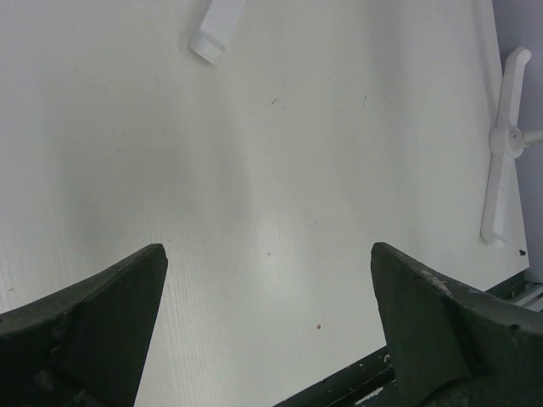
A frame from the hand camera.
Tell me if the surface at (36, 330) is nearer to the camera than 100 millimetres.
yes

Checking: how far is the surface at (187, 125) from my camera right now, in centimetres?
33.5

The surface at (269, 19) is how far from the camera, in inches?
15.3

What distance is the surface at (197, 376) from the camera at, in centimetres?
32.7

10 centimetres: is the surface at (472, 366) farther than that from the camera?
no

